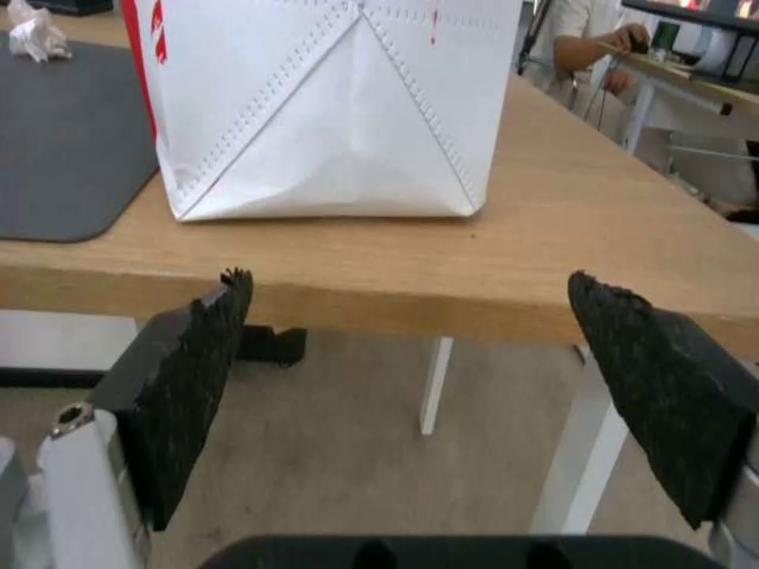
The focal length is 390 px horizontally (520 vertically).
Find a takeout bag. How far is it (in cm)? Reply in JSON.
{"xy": [296, 107], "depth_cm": 22.0}
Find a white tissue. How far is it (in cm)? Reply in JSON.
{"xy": [35, 36], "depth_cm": 41.5}
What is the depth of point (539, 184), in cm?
35.5
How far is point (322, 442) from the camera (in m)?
1.134
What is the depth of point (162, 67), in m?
0.206
